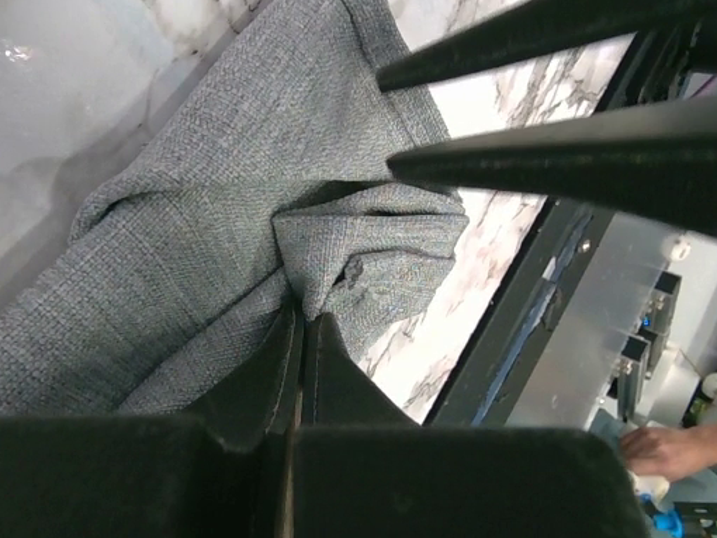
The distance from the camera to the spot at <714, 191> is 0.069 m.
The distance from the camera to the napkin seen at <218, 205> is 0.114 m.
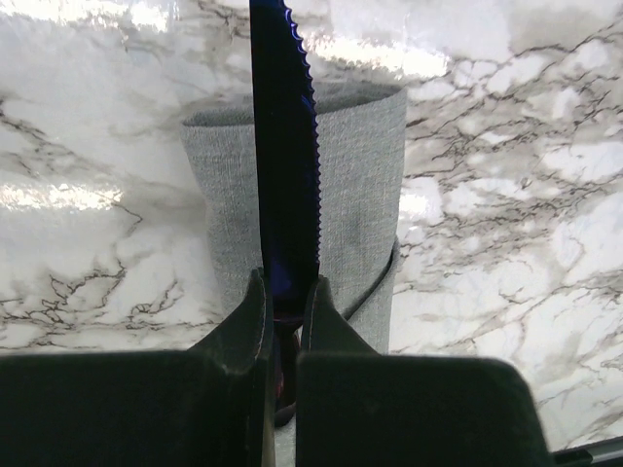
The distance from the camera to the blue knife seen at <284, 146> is 0.108 m.
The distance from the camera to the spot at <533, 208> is 0.233 m.
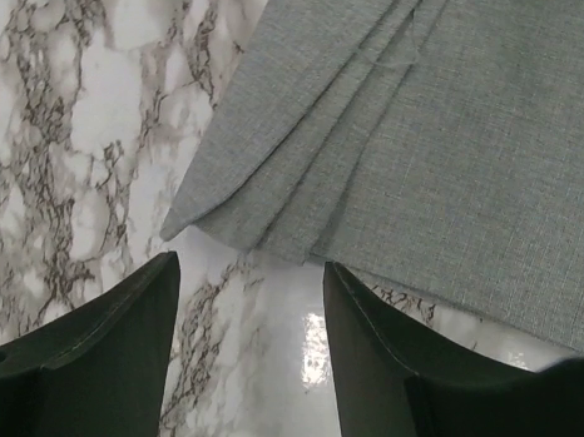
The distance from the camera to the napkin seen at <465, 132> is 0.223 m.
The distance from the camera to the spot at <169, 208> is 0.251 m.
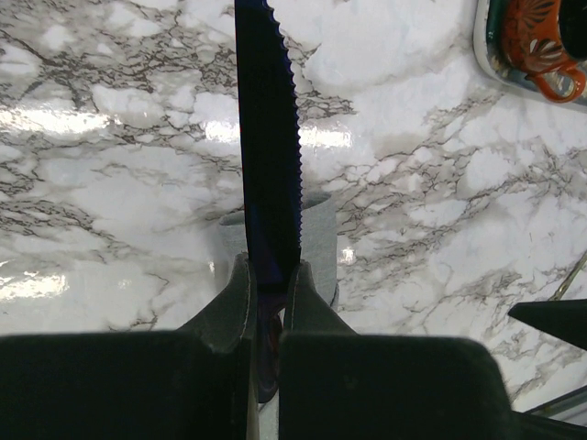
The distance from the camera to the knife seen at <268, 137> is 0.109 m.
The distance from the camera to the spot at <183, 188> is 0.242 m.
